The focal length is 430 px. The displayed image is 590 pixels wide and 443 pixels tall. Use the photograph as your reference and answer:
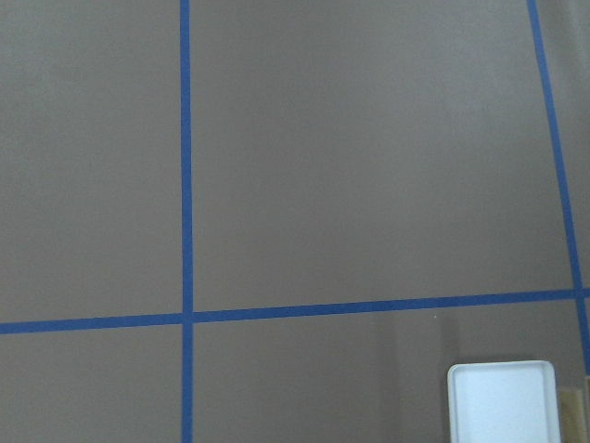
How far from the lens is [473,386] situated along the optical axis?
420 millimetres

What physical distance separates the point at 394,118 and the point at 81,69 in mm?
330

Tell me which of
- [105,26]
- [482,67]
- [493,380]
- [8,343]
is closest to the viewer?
[8,343]

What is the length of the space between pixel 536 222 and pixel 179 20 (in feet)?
1.431

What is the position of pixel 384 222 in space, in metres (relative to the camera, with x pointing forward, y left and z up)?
(0.443, -0.092, -0.001)

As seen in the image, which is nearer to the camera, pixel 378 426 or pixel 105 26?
pixel 378 426

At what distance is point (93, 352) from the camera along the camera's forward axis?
0.399m

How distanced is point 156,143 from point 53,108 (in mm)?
108

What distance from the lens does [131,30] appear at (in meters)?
0.454

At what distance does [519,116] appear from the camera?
476 millimetres

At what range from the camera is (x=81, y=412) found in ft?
1.277

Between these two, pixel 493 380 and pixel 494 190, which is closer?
pixel 493 380

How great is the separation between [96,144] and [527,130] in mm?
456

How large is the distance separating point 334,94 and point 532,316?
30.8 centimetres

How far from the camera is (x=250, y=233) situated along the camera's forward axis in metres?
0.429

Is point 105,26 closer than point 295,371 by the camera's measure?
No

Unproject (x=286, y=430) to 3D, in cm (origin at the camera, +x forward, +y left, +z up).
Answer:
(40.2, 0.8, -19.5)

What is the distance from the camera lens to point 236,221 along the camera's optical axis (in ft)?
1.411

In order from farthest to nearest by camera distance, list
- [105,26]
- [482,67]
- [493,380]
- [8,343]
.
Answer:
1. [482,67]
2. [105,26]
3. [493,380]
4. [8,343]

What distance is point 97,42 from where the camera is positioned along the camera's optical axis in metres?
0.449

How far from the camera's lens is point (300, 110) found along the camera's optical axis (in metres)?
0.455

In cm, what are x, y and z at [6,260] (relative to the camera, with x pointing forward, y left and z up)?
(40.5, 27.1, -3.7)

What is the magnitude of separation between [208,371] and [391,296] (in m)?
0.192
